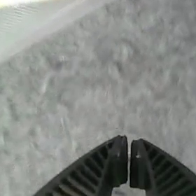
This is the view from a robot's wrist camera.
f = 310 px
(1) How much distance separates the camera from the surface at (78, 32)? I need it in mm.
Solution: 243 millimeters.
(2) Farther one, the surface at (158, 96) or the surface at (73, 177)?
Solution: The surface at (158, 96).
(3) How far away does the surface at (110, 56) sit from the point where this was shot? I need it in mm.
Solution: 241 millimeters.
